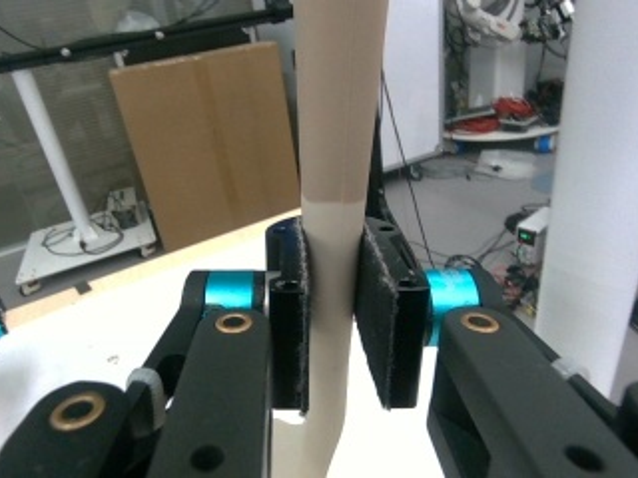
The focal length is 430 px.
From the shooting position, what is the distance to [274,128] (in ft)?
6.641

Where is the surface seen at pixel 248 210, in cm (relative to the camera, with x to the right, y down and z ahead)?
(-35.5, -14.4, 214.6)

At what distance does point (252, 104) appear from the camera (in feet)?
6.392

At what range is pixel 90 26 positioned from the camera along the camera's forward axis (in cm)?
222.5

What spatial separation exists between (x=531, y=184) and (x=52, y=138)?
236.6 cm

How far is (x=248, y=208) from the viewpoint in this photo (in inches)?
84.35

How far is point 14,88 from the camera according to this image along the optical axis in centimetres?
218.1

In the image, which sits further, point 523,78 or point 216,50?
point 523,78

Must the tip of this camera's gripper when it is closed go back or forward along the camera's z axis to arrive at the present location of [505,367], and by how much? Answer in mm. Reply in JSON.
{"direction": "back", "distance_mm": 52}

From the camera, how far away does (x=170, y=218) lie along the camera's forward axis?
204.9cm

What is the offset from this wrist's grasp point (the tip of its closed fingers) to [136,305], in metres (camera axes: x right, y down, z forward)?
(-0.269, 0.092, 0.507)

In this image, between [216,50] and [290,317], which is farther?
[216,50]

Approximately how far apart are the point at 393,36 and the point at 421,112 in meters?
0.455

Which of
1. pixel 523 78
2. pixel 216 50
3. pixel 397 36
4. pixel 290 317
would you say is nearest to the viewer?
pixel 290 317

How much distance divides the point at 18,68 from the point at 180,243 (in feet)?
3.932

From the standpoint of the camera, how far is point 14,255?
2340mm

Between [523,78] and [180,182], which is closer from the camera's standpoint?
[180,182]

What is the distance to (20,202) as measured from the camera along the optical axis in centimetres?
235.6

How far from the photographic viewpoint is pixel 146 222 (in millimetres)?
2270

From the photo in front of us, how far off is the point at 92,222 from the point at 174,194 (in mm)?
649

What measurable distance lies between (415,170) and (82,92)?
196.7 centimetres

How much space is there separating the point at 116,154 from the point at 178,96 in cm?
87.4

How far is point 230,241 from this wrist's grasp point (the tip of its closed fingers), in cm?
67.1

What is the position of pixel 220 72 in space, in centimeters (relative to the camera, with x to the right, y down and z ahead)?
(-43.0, -72.4, 185.2)

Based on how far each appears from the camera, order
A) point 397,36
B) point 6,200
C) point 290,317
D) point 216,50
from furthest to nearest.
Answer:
point 6,200 > point 397,36 > point 216,50 > point 290,317

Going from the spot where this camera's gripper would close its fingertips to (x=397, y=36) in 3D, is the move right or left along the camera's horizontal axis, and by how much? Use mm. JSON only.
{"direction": "right", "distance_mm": 377}

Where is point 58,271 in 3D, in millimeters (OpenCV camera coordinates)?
(-1233, 157, 1957)
